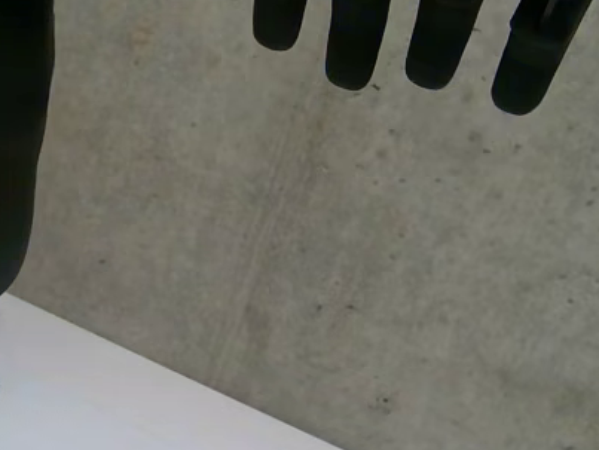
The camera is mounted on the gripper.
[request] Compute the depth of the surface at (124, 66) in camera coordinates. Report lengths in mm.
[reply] 796
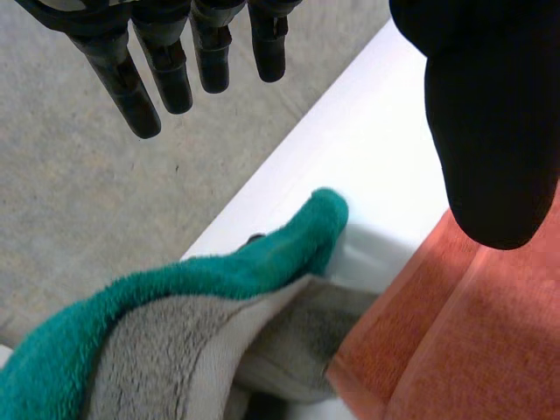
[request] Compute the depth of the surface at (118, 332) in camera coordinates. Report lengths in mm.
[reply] 152
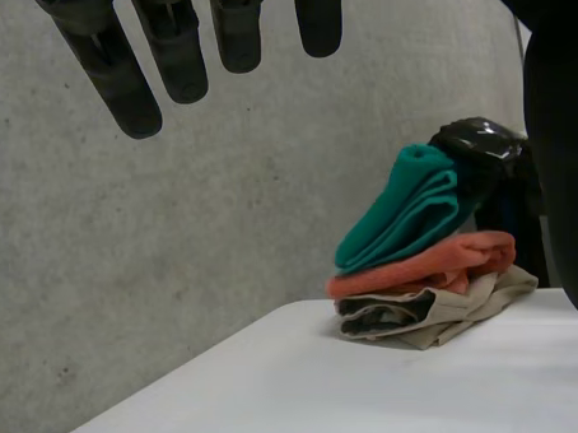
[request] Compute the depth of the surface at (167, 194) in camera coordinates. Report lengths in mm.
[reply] 835
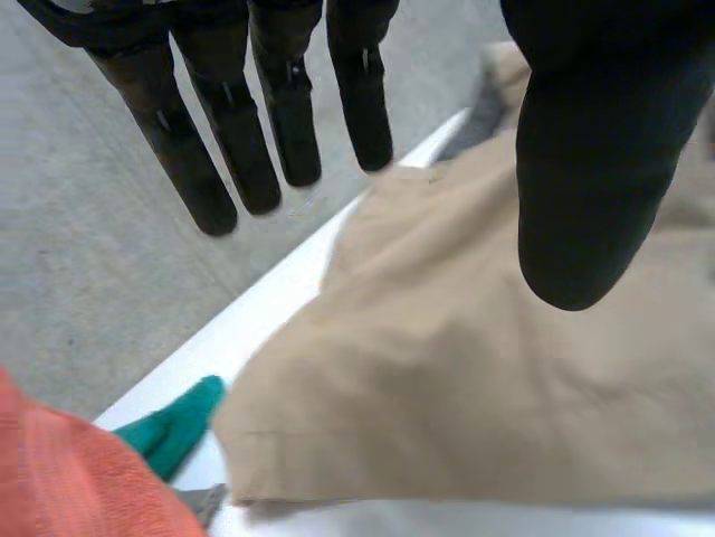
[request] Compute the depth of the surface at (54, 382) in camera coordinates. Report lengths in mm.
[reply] 564
